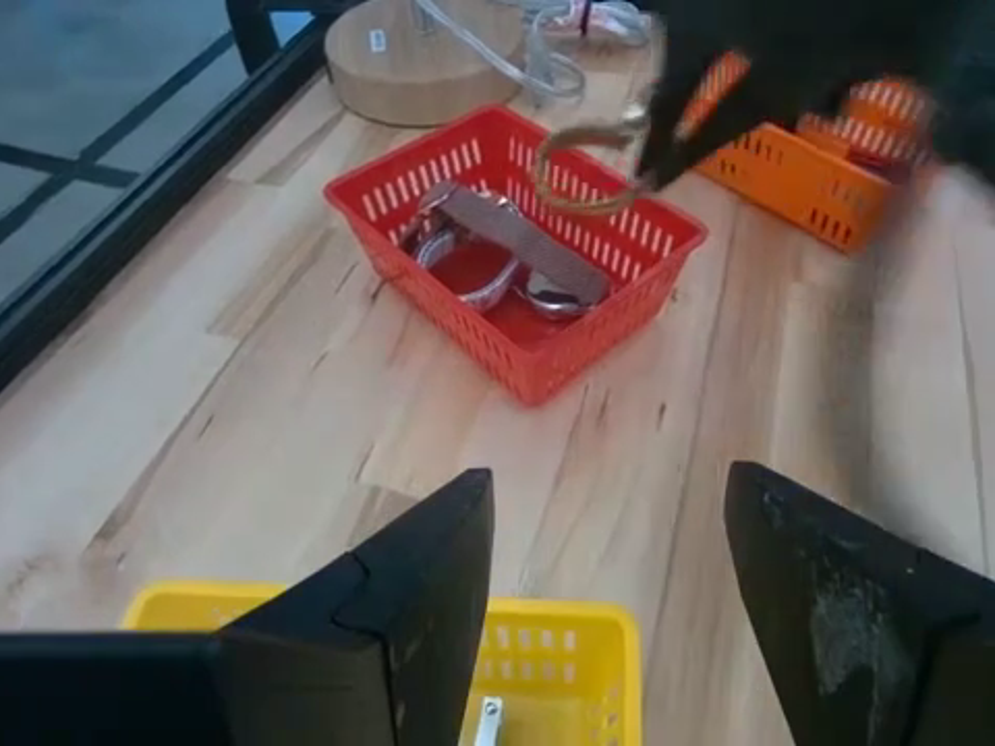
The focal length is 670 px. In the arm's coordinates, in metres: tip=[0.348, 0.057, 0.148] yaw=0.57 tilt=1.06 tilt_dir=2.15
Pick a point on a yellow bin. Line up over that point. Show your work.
Yellow bin: pixel (558, 653)
Going straight down, the gripper lands at: (601, 700)
Offset right in the image ≈ -0.013 m
Offset up in the image ≈ 0.018 m
Image right, in the arm's axes = (cos(yaw), sin(yaw)) = (cos(0.57), sin(0.57)) = (0.842, 0.540)
Image up, in the arm's axes = (-sin(yaw), cos(yaw)) = (-0.540, 0.842)
Move = offset right · image right + offset up · image up = -0.013 · (0.842, 0.540) + 0.018 · (-0.540, 0.842) = (-0.021, 0.008) m
Target = tip + move = (0.348, 0.057) + (-0.021, 0.008) = (0.327, 0.065) m
Length of the move = √((-0.021)² + 0.008²) = 0.022 m
Lined up before the move (within 0.02 m)? 0.022 ≥ 0.02, so no
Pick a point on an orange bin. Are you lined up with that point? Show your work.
Orange bin: pixel (792, 173)
Going straight down, the gripper lands at: (601, 700)
Offset right in the image ≈ 0.116 m
Offset up in the image ≈ 0.264 m
Image right, in the arm's axes = (cos(yaw), sin(yaw)) = (cos(0.57), sin(0.57)) = (0.842, 0.540)
Image up, in the arm's axes = (-sin(yaw), cos(yaw)) = (-0.540, 0.842)
Move = offset right · image right + offset up · image up = 0.116 · (0.842, 0.540) + 0.264 · (-0.540, 0.842) = (-0.045, 0.285) m
Target = tip + move = (0.348, 0.057) + (-0.045, 0.285) = (0.303, 0.342) m
Length of the move = √((-0.045)² + 0.285²) = 0.289 m
Lined up (within 0.02 m)? 0.289 ≥ 0.02, so no
